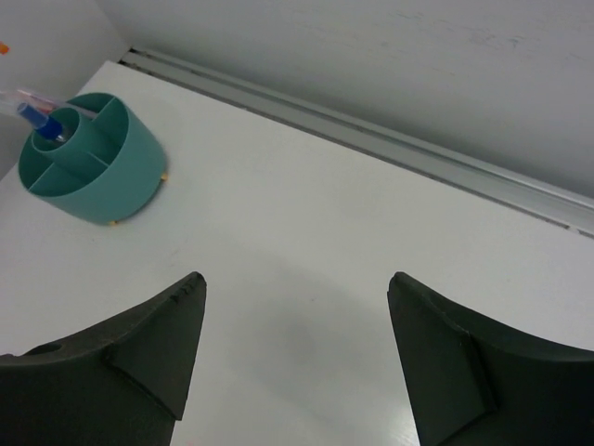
How far is the spot at [441, 247] from where the picture was taken? Answer: 379 mm.
How far is the spot at [278, 287] from where the picture was taken? Answer: 398 mm.
How far is the spot at [379, 42] from where the picture was taken? Answer: 388 mm.
How far is the spot at [9, 197] from where the picture was taken? Answer: 542 mm.
How far is the spot at [551, 24] from where the picture was taken? Answer: 283 mm.
